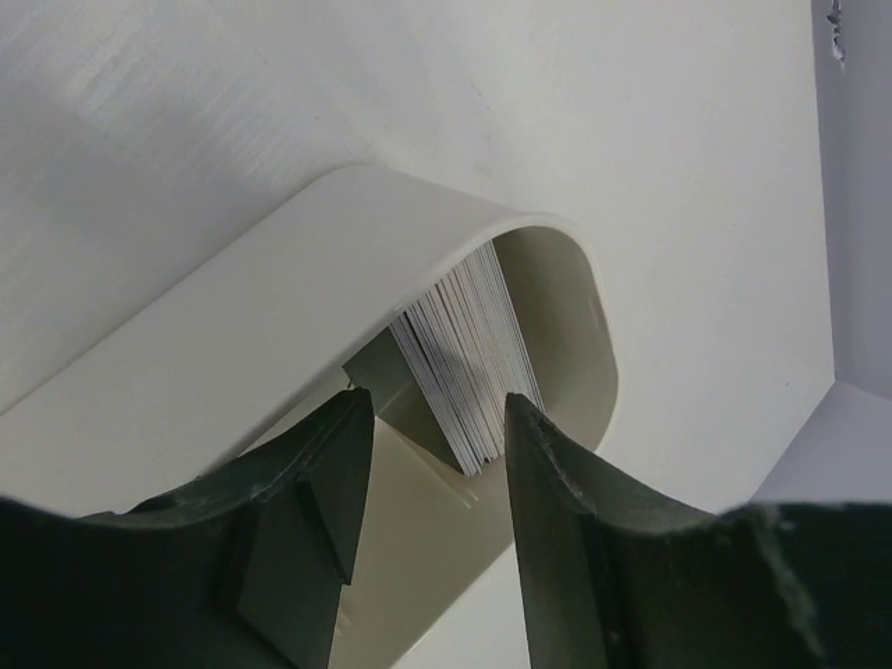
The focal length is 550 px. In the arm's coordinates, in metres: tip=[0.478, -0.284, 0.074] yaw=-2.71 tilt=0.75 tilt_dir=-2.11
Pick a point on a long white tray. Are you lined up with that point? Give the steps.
Long white tray: at (250, 319)
Going straight down, the gripper lands at: (426, 392)
Error right in the image ≈ -0.040 m
Error up in the image ≈ 0.030 m
Image right, in the arm's axes = (cos(yaw), sin(yaw)) = (cos(-2.71), sin(-2.71)) = (-0.908, -0.418)
Image up, in the arm's axes = (-sin(yaw), cos(yaw)) = (0.418, -0.908)
Move = error right × image right + error up × image up = -0.040 × (-0.908, -0.418) + 0.030 × (0.418, -0.908) = (0.049, -0.011) m
Goal = tip + move = (0.478, -0.284) + (0.049, -0.011) = (0.527, -0.295) m
Length of the move = √(0.049² + (-0.011)²) = 0.050 m
Lined up (within 0.02 m)? 0.050 ≥ 0.02, so no
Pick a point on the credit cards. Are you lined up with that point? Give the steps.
Credit cards: at (467, 364)
Going straight down, the gripper lands at: (426, 392)
Error right in the image ≈ 0.014 m
Error up in the image ≈ 0.004 m
Image right, in the arm's axes = (cos(yaw), sin(yaw)) = (cos(-2.71), sin(-2.71)) = (-0.908, -0.418)
Image up, in the arm's axes = (-sin(yaw), cos(yaw)) = (0.418, -0.908)
Move = error right × image right + error up × image up = 0.014 × (-0.908, -0.418) + 0.004 × (0.418, -0.908) = (-0.011, -0.009) m
Goal = tip + move = (0.478, -0.284) + (-0.011, -0.009) = (0.467, -0.293) m
Length of the move = √((-0.011)² + (-0.009)²) = 0.014 m
Lined up (within 0.02 m)? 0.014 < 0.02, so yes
